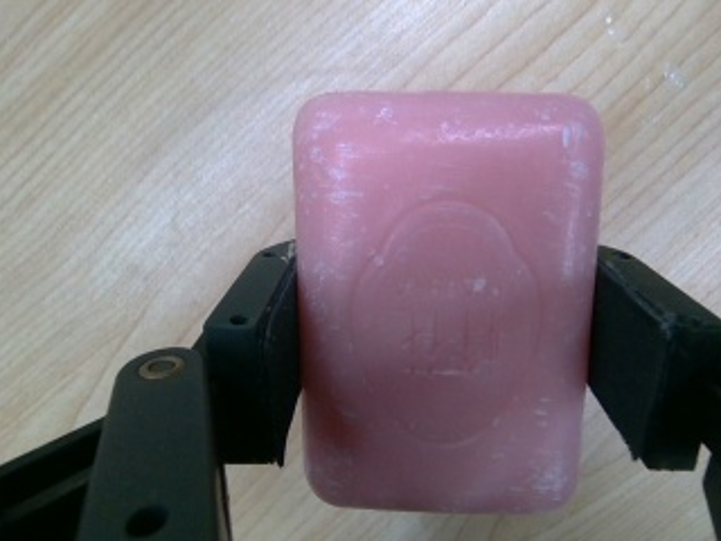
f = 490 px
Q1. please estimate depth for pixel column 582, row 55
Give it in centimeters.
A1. It's 13.3 cm away.

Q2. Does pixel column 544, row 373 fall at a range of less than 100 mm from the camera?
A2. yes

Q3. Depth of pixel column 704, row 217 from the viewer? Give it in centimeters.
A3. 13.9 cm or so.

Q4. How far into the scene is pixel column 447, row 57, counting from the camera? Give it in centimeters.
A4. Depth: 13.5 cm.

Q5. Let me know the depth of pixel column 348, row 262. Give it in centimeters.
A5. Estimated at 7.3 cm.

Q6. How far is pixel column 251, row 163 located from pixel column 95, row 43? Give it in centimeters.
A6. roughly 5.3 cm

